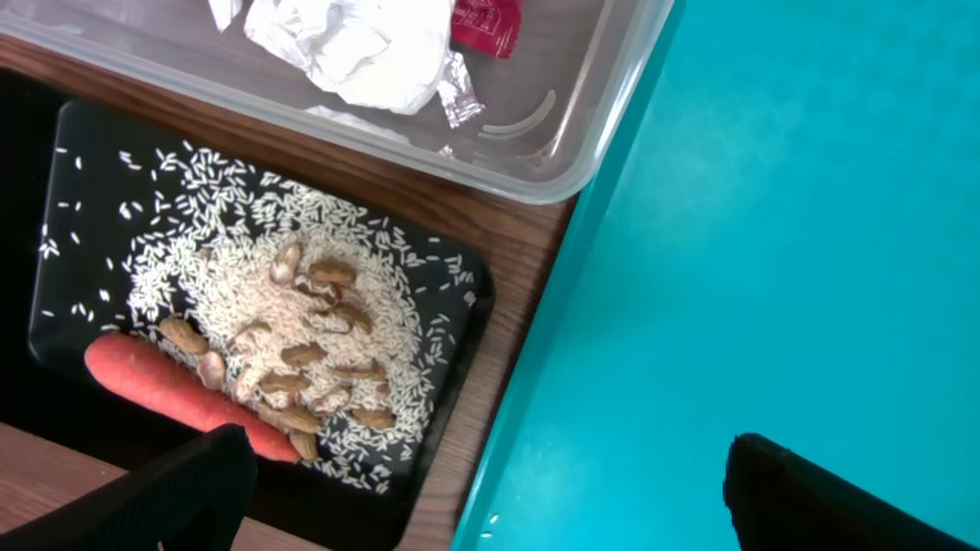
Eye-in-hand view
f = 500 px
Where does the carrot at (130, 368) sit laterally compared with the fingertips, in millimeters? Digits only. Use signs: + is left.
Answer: 204
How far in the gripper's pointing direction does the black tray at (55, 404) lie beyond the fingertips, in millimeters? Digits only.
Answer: 162
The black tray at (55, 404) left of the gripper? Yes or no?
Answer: Yes.
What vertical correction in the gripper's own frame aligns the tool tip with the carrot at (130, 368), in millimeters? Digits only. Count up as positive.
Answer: -96
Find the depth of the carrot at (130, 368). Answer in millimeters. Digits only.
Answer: 278
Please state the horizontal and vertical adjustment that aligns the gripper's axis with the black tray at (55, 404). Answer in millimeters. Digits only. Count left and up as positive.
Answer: (264, -129)
